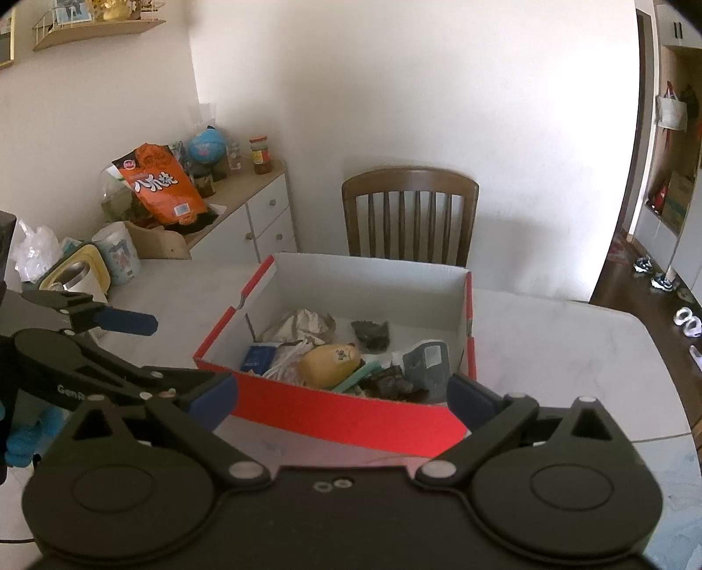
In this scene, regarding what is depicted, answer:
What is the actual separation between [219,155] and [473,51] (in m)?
0.955

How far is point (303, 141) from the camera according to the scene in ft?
3.485

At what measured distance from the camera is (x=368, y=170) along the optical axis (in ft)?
3.540

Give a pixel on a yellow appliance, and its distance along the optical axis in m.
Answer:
(99,265), 0.552 m

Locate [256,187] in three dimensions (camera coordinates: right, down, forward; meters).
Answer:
(-0.279, -0.363, 0.981)

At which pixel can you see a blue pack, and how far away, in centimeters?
(257, 358), 39.1 centimeters

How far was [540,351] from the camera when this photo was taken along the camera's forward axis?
1.342 ft

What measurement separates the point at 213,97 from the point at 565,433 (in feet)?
4.460

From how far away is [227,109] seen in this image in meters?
1.032

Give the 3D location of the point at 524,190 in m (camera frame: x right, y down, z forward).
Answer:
(0.626, -0.379, 0.959)

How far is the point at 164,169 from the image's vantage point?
58.6 centimetres

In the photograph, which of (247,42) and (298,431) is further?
(247,42)

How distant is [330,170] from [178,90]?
67.0 centimetres

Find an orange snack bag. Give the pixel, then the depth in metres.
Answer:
(162, 184), 0.625 metres

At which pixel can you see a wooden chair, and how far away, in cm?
[410,215], 109.5 cm

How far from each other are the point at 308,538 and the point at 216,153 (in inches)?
49.19

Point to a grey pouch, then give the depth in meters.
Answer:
[428,362], 0.350 meters

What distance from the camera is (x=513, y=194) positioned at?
38.66 inches

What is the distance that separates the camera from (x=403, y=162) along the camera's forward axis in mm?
1026

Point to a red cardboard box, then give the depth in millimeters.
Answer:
(334, 415), 293 millimeters

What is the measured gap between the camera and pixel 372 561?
36mm

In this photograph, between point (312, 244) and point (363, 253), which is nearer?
point (363, 253)

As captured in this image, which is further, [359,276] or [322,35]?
[322,35]
